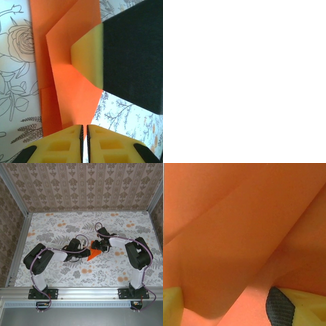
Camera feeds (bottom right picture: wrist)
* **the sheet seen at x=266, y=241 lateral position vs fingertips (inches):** right: 0.6
